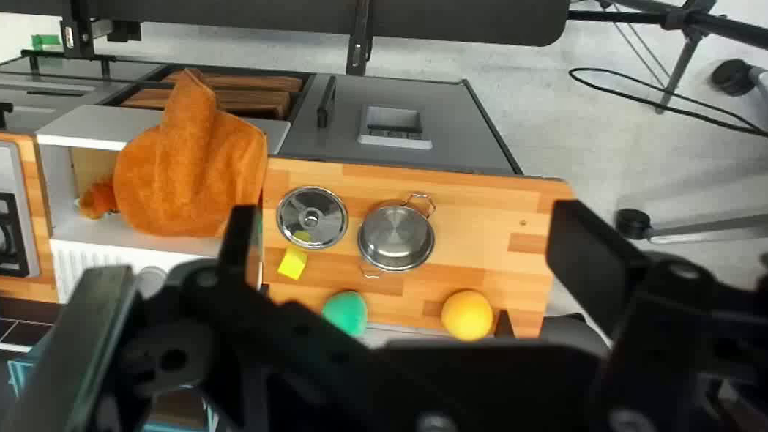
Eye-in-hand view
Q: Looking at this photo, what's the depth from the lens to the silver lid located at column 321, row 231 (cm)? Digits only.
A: 73.9
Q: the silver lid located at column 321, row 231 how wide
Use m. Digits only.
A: 0.098
